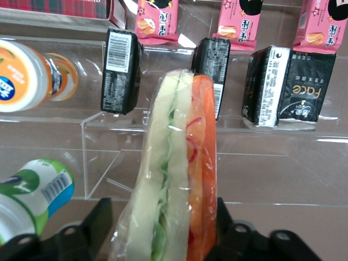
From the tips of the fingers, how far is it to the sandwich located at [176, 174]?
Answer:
~4.0 centimeters
